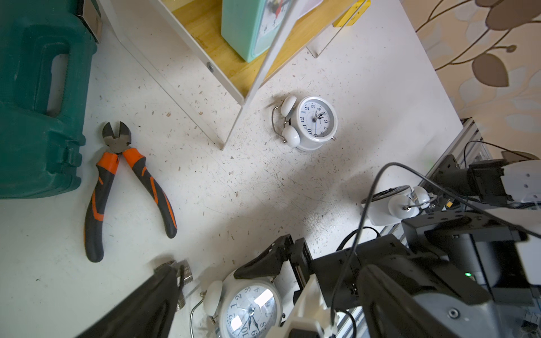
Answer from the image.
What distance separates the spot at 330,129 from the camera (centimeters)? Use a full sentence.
In camera coordinates, the spot at 330,129 has a depth of 33.1 cm.
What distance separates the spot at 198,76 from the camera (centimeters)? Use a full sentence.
In camera coordinates, the spot at 198,76 has a depth of 30.3 cm.
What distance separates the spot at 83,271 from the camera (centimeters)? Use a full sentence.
In camera coordinates, the spot at 83,271 has a depth of 21.7 cm.
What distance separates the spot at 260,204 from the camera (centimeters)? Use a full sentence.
In camera coordinates, the spot at 260,204 has a depth of 30.7 cm.
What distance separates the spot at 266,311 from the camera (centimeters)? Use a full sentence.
In camera coordinates, the spot at 266,311 has a depth of 22.5 cm.
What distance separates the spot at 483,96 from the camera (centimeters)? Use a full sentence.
In camera coordinates, the spot at 483,96 has a depth of 57.9 cm.
